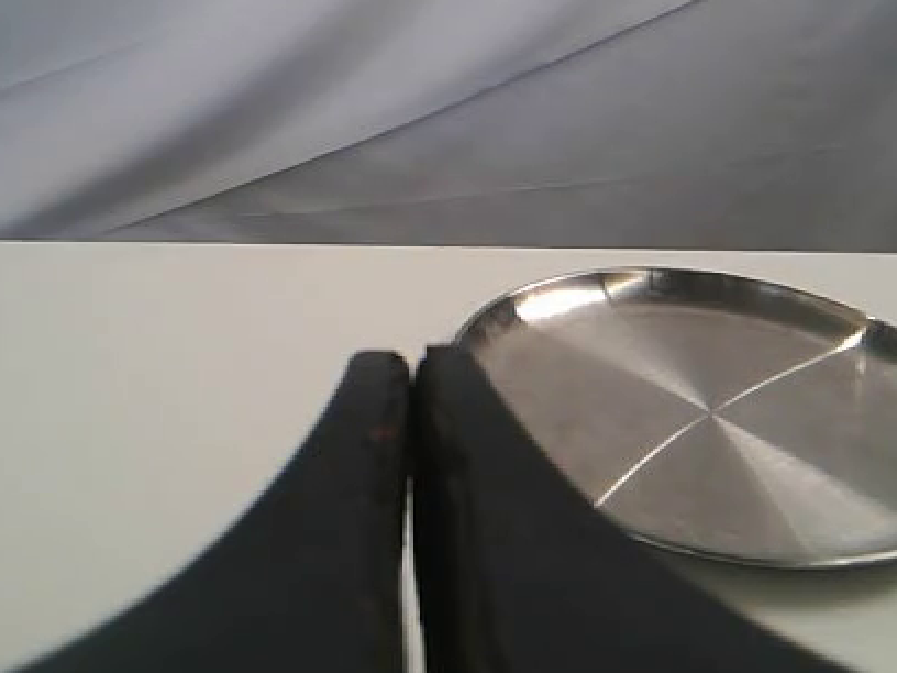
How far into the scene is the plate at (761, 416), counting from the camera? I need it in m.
0.485 meters
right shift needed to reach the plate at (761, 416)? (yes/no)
Yes
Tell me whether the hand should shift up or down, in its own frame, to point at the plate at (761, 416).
Down
